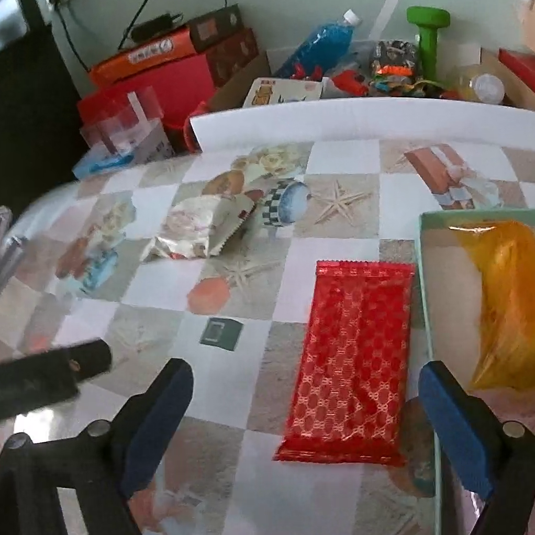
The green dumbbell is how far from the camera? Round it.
It's roughly 38 cm from the lens.
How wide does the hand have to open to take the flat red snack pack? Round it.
5 cm or so.
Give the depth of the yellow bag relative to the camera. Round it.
The depth is 12 cm.
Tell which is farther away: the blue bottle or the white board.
Looks like the blue bottle.
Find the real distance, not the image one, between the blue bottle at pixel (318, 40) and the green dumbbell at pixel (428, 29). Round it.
About 18 cm apart.
